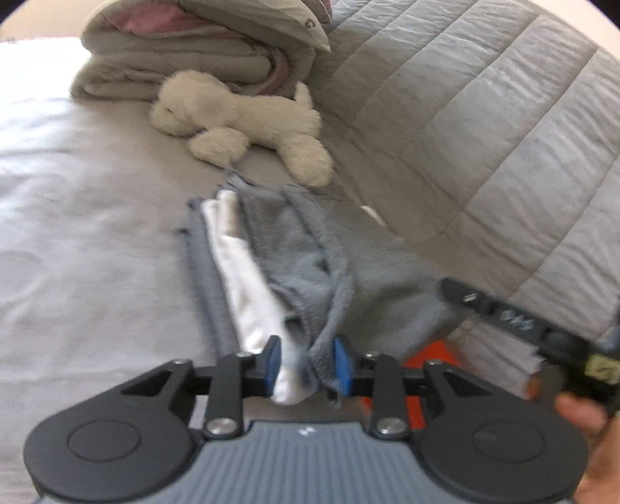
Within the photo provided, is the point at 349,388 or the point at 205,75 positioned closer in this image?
the point at 349,388

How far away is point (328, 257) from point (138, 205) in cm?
20.7

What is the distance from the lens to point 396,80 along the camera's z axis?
0.452 m

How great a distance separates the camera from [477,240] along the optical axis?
1.168 ft

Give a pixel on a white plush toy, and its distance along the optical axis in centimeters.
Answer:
[240, 120], 38.8 centimeters

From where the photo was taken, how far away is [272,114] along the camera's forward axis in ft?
1.335

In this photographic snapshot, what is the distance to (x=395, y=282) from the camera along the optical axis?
0.211m

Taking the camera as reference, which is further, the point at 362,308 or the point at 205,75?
the point at 205,75

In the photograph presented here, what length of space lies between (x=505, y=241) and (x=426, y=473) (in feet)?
1.264

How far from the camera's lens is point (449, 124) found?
1.265 ft

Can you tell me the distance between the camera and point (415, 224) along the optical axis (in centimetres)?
40.0

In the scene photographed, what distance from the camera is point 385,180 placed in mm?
454

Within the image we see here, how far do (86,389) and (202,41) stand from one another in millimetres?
603

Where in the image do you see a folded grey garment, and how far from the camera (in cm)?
(294, 248), 20.1 cm

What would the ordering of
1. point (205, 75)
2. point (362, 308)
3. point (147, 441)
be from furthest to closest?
point (205, 75) → point (362, 308) → point (147, 441)

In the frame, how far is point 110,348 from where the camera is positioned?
161mm

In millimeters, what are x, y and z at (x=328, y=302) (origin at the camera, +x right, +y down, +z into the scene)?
(12, 17, 164)

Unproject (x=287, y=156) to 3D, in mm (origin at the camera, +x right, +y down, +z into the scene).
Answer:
(-29, -182, 428)

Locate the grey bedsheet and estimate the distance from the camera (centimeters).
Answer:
[78, 232], 19.9 centimeters

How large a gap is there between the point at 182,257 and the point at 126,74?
449 millimetres
